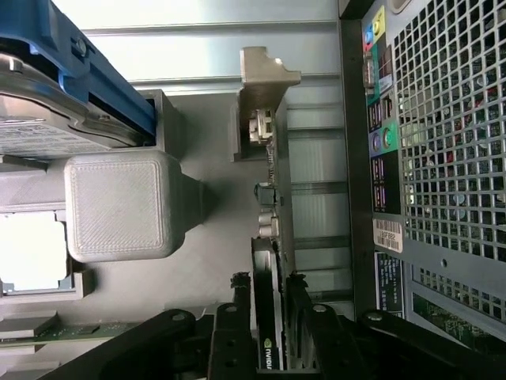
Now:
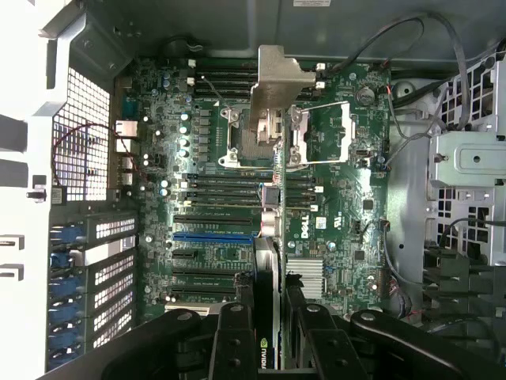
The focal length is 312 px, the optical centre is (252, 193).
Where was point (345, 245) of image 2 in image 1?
out of view
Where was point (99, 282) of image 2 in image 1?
out of view
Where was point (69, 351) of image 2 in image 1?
out of view
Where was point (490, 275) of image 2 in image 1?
out of view
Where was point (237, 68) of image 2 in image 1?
out of view
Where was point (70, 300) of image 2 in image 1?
out of view
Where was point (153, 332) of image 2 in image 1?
on the gripper
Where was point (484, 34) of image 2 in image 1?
out of view
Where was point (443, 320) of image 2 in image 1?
out of view
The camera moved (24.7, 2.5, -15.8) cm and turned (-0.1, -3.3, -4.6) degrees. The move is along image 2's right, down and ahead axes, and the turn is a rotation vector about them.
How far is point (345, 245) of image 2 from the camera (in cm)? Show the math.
Same point in image 1: out of view, so can't triangulate
Depth ≈ 35.5 cm
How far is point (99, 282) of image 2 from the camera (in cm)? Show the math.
Same point in image 1: out of view, so can't triangulate
Depth ≈ 27.4 cm
